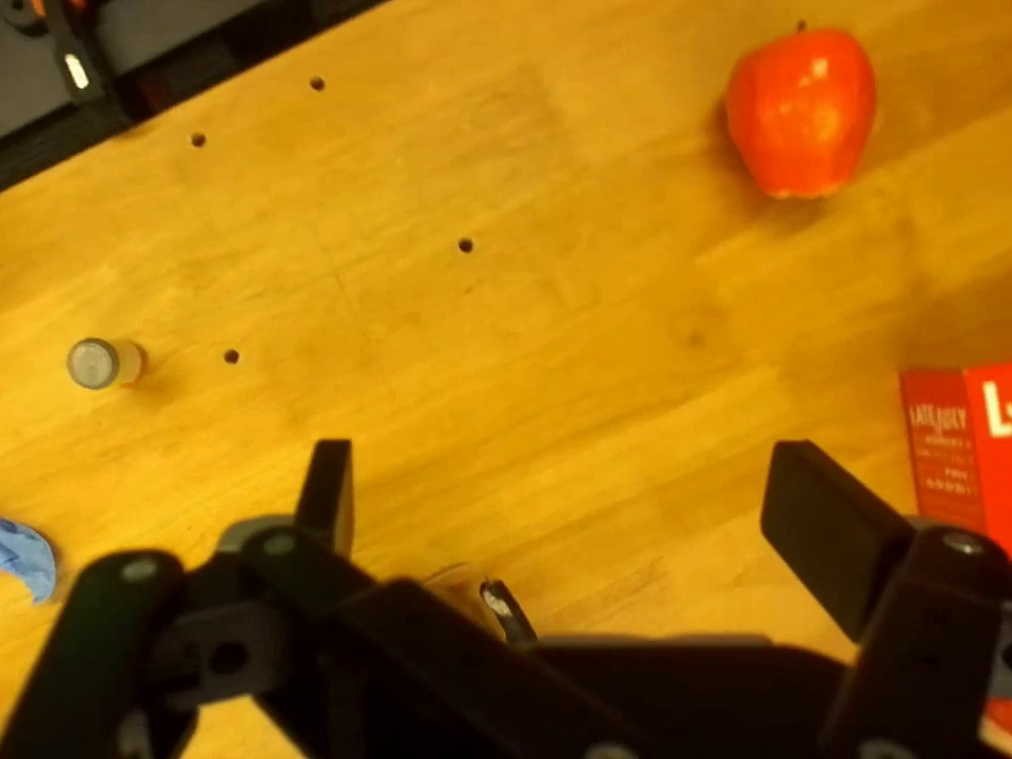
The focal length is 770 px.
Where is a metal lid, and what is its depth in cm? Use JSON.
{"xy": [94, 359], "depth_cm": 42.1}
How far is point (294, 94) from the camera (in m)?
0.471
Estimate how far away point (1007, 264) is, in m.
0.470
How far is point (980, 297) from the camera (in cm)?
47.0
